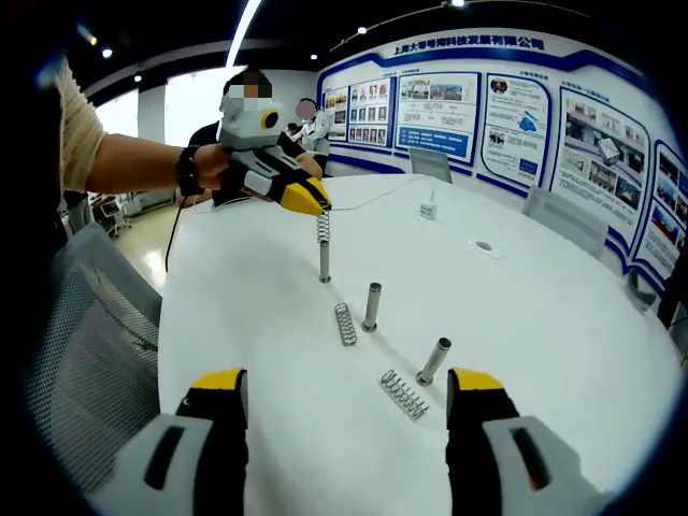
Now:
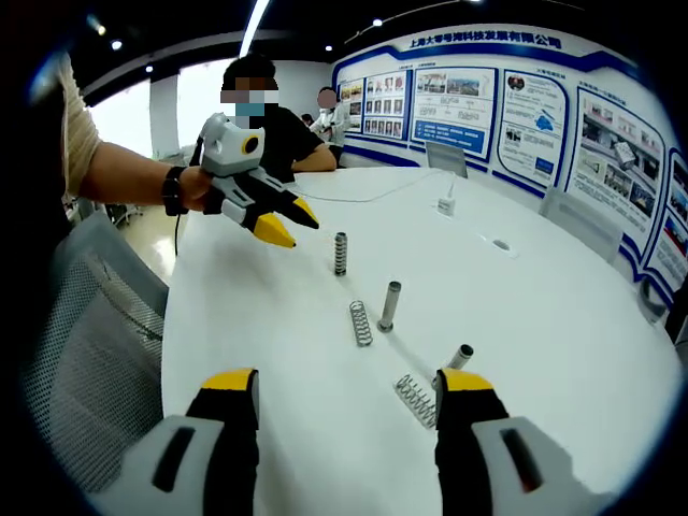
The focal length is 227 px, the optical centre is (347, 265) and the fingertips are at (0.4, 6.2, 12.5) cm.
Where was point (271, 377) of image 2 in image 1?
[260, 376]
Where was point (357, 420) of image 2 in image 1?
[345, 415]
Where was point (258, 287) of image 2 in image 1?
[248, 290]
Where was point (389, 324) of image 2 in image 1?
[373, 324]
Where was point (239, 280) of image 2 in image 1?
[230, 282]
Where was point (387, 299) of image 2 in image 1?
[369, 300]
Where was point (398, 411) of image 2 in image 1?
[385, 407]
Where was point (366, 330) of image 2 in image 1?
[350, 330]
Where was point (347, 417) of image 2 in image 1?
[336, 413]
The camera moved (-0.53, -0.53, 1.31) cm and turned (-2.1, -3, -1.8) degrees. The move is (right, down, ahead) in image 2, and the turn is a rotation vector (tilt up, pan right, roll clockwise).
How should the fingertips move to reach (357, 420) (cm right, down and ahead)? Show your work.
Match in image 1: (345, 415)
Lens distortion: too large to triangulate
Estimated depth ≈ 14.6 cm
Right of the camera ≈ 0.8 cm
Down from the camera ≈ 12.0 cm
From the fingertips = (right, down, depth) - fingertips = (0.8, 12.0, 14.6) - (0.4, 6.2, 12.5) = (0.4, 5.8, 2.1) cm
Is that point where the fingertips would close? no
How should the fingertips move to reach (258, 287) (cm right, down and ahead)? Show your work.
Match in image 1: (248, 290)
Lens distortion: small
With the camera's turn undone = (248, 290) rotated by (2.1, 3, 1.8) degrees = (262, 278)
Disparity in y = 278 - 287 = -9 px, too small to triangulate
Estimated depth ≈ 26.9 cm
Right of the camera ≈ -11.2 cm
Down from the camera ≈ 2.8 cm
From the fingertips = (right, down, depth) - fingertips = (-11.2, 2.8, 26.9) - (0.4, 6.2, 12.5) = (-11.6, -3.4, 14.4) cm
Is that point where the fingertips would close? no
